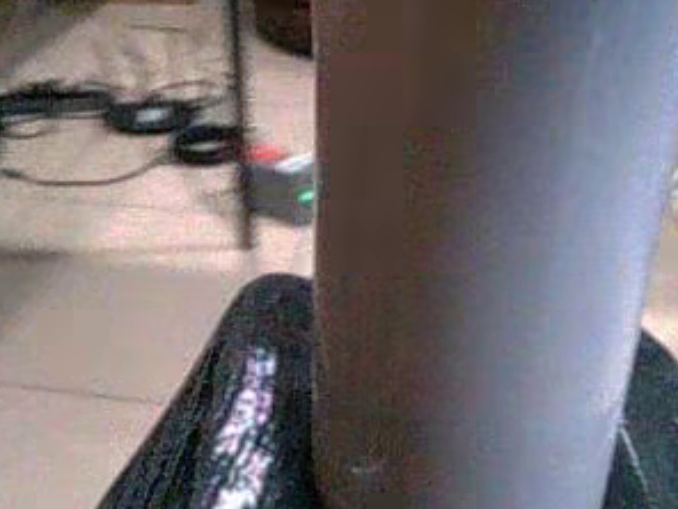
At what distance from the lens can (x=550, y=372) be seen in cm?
5.4

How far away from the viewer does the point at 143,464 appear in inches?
2.49

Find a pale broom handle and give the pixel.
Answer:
(468, 99)

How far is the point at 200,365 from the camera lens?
70 mm

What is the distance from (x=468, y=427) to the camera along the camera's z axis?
5.6cm

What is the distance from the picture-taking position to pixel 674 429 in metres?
0.062
